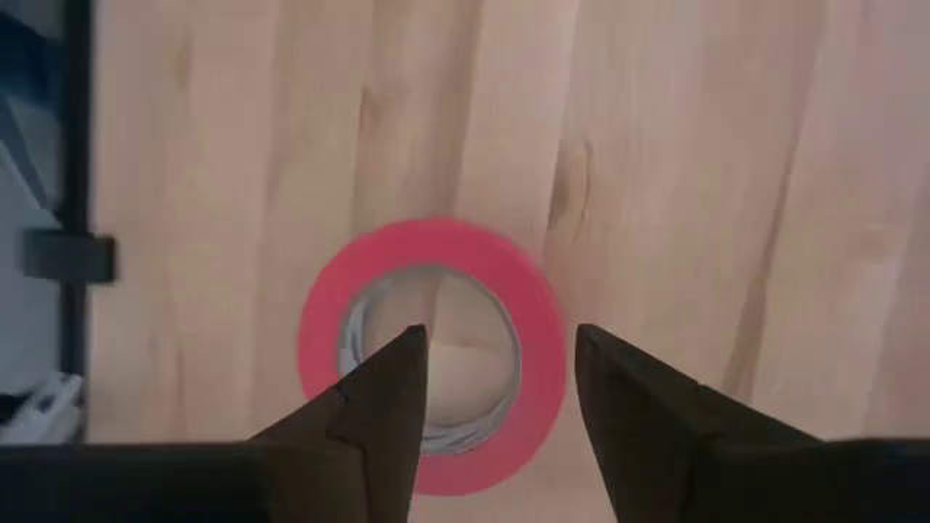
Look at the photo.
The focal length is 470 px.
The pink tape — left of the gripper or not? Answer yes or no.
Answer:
Yes
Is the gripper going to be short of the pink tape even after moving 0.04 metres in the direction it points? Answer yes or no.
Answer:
Yes
